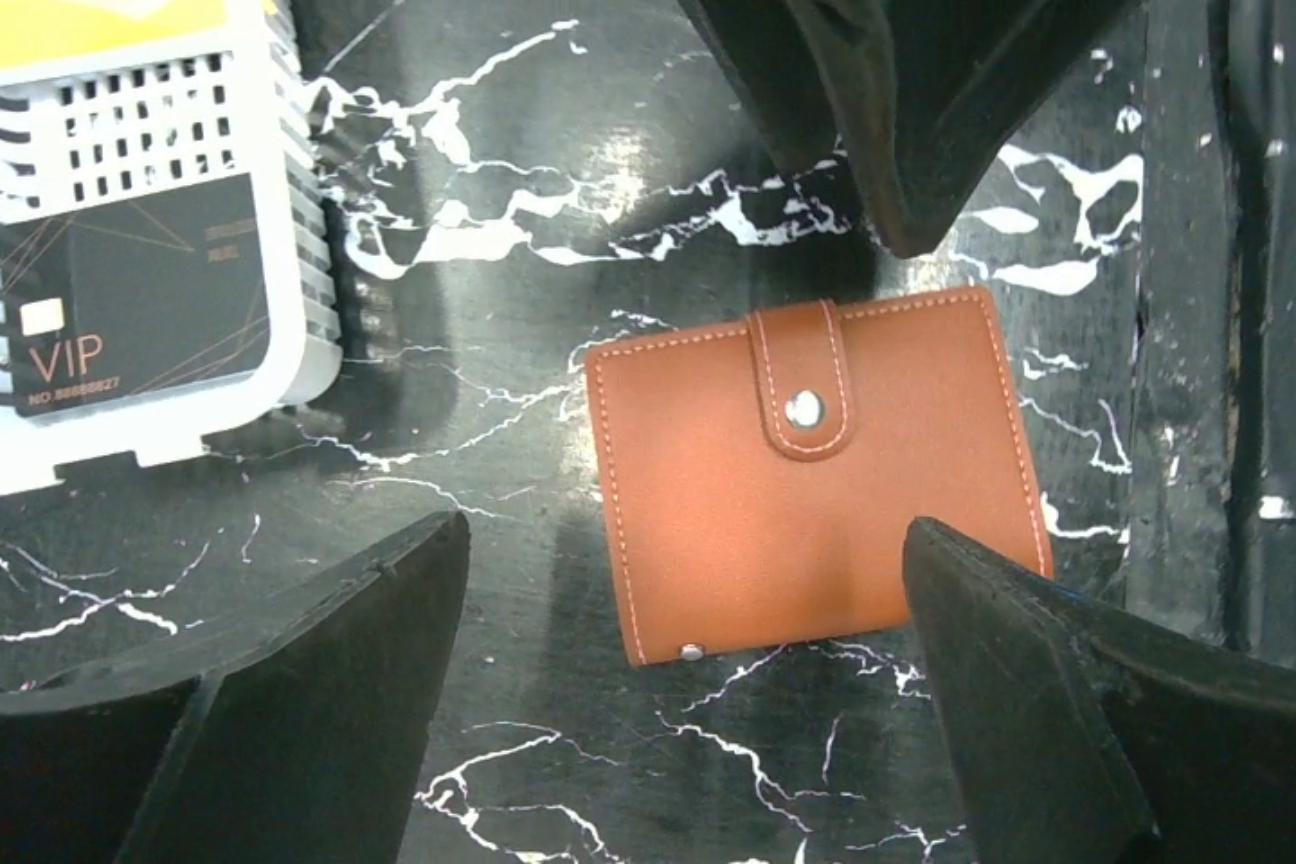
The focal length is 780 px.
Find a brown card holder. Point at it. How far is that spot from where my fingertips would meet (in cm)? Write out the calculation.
Where the fingertips would meet: pixel (680, 532), depth ≈ 14.9 cm
Brown card holder: pixel (805, 423), depth ≈ 18.8 cm
Ahead = object depth - fingertip depth = 18.8 - 14.9 = 3.9 cm
Right of the fingertips ≈ 2.9 cm
Down from the fingertips ≈ -2.1 cm
Distance = √(ahead² + right² + down²) = √(3.9² + 2.9² + (-2.1)²) = 5.3 cm
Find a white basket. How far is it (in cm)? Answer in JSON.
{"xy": [63, 144], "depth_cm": 21.8}
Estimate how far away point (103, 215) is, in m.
0.210
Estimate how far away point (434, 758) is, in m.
0.204
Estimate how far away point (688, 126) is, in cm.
21.3
